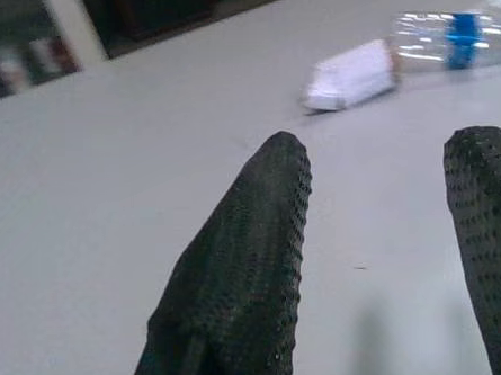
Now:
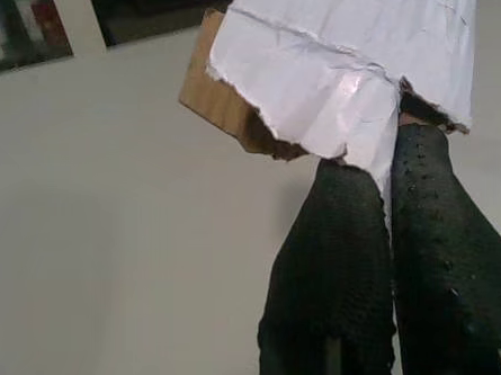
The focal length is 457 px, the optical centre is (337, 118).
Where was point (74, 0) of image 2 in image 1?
[80, 35]
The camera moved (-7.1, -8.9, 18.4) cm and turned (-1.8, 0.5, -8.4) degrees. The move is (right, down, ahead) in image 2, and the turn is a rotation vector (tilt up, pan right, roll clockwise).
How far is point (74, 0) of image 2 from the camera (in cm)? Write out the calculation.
In image 1: (80, 35)
Lens distortion: small
Without the rotation = (80, 35) rotated by (1.8, -0.5, 8.4) degrees = (89, -18)
Disparity in y = -18 − 0 = -18 px
Pixels from centre = -18 − 118 = -136 px
Depth = (focal length × move down − pixels from centre × move ahead) / disparity = (457 × (-8.9) − (-136) × 18.4) / (-18) = (-4067.3 − (-2502.4)) / (-18) = -1564.9 / (-18) = 86.9 cm
